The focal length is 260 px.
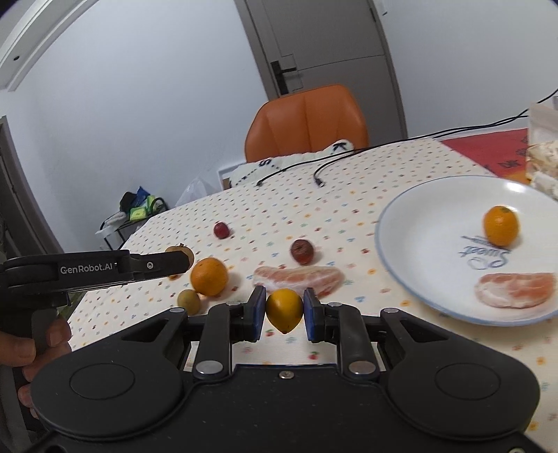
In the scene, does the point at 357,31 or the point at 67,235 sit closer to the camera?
the point at 357,31

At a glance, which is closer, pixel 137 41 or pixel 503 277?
pixel 503 277

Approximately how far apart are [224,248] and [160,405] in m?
0.32

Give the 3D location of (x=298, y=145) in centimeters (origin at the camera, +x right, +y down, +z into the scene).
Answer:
(4.4, -32.1, 95.8)

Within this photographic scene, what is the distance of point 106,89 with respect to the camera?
1.42 meters

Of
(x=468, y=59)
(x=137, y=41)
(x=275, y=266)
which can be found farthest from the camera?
(x=137, y=41)

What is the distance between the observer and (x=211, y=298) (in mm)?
267

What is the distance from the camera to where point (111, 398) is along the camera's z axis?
37mm

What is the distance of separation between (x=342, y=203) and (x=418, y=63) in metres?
1.33

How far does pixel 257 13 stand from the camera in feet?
4.08

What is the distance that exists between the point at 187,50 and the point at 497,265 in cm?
192.6

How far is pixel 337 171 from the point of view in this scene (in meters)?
0.48

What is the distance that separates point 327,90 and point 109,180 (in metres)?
1.90

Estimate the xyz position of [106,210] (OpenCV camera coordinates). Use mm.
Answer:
(-1628, -171, 1930)

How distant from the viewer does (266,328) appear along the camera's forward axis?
21.2 cm

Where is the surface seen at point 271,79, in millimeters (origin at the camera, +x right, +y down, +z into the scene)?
(-104, -975, 1491)

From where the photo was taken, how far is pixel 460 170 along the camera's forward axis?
1.108ft

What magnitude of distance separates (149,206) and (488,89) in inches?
83.61

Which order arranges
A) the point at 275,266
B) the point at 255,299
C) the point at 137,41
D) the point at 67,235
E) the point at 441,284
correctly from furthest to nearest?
the point at 67,235 → the point at 137,41 → the point at 275,266 → the point at 441,284 → the point at 255,299

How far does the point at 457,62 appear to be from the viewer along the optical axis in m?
0.77

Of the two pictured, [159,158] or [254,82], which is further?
[159,158]

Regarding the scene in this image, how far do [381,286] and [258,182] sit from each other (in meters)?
0.39

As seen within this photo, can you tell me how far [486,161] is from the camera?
13.64 inches
